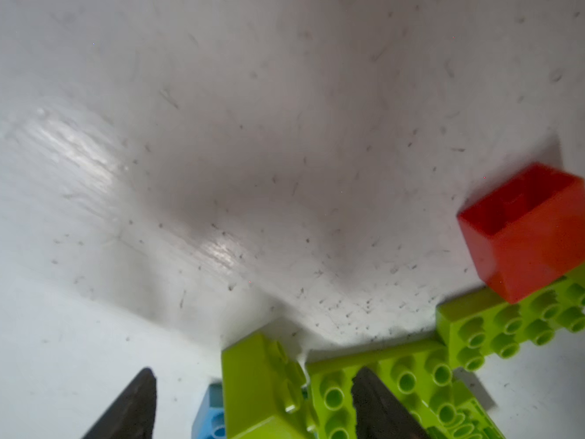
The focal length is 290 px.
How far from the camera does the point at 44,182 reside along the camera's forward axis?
0.072 m

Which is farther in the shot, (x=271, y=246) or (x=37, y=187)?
(x=271, y=246)

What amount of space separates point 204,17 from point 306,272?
0.268ft

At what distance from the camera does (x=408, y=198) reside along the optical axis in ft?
0.357

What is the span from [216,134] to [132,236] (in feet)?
0.132

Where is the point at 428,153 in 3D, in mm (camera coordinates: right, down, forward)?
(43, -20, 102)

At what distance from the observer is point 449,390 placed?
0.474 feet

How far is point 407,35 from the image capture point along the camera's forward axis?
0.083 m

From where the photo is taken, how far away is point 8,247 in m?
0.077

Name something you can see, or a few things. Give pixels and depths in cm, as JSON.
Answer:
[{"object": "bench", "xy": [106, 137], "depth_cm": 7.2}, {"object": "small green brick", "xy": [266, 406], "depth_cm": 9.7}]

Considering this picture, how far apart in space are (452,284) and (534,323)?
0.142 feet

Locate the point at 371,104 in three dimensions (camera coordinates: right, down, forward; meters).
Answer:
(0.022, -0.031, 0.089)

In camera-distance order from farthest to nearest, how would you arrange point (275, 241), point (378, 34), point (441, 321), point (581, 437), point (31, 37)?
point (581, 437), point (441, 321), point (275, 241), point (378, 34), point (31, 37)

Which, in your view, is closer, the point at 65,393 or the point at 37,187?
the point at 37,187

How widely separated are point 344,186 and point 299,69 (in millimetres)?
38

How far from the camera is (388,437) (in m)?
0.077

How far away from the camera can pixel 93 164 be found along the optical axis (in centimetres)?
7.4

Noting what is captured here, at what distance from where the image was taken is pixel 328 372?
0.428 ft
